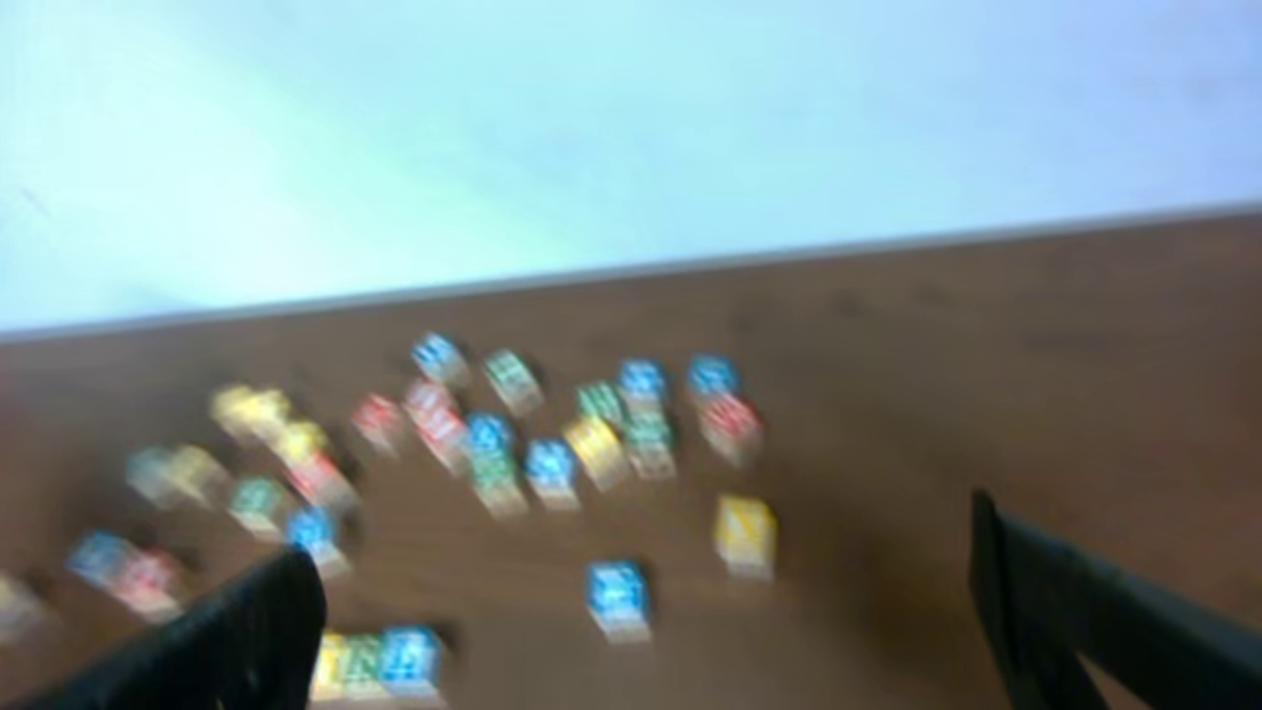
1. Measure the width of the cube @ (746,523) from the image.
I'd put it at 1.4 in.
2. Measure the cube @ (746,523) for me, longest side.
About 2.0 in, I think.
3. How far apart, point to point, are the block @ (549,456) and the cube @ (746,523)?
Around 6.0 in, point to point.
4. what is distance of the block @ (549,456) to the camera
Somewhere near 18.9 in.
